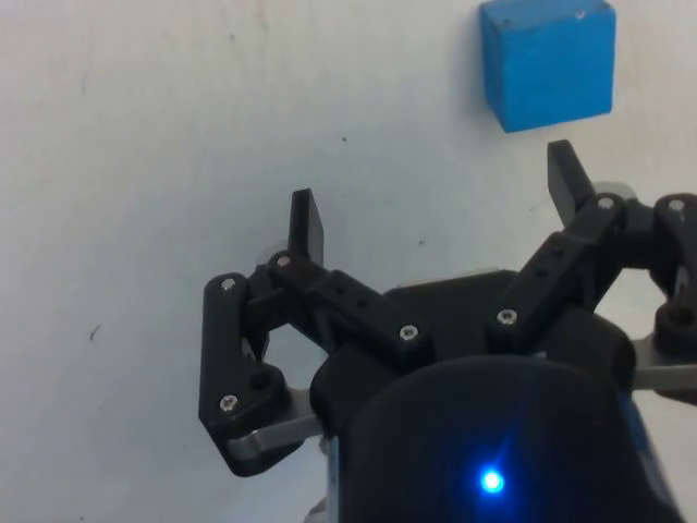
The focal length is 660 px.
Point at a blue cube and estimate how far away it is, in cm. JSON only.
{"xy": [548, 48], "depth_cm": 29.4}
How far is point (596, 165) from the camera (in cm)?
38.5
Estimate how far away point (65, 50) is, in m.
0.34
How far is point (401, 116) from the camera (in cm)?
36.2
